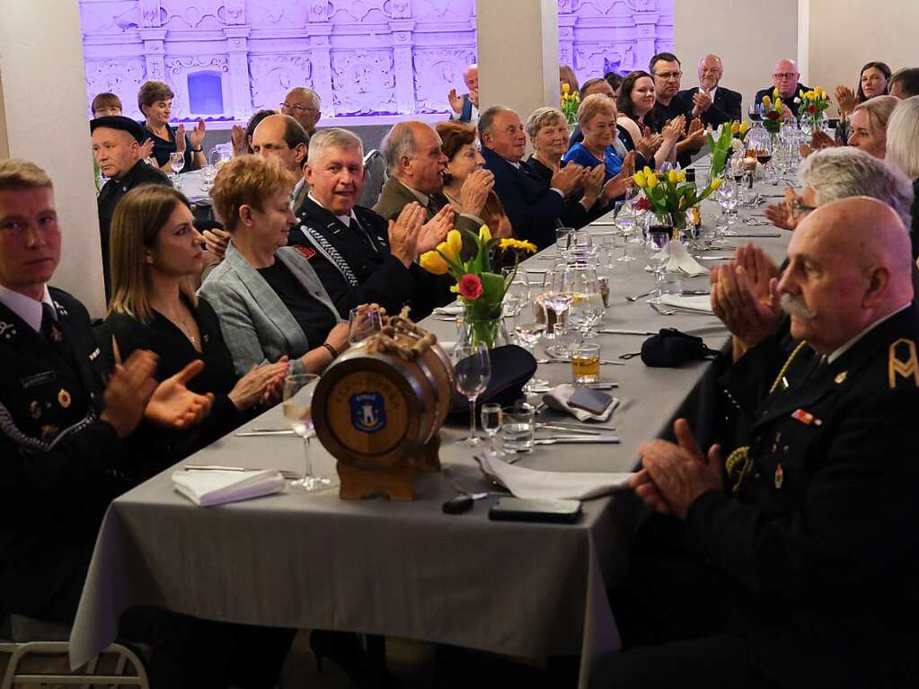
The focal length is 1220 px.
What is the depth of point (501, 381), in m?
2.73
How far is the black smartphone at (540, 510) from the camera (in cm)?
207.2
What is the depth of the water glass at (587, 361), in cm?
297.3
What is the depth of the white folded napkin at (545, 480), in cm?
222.3
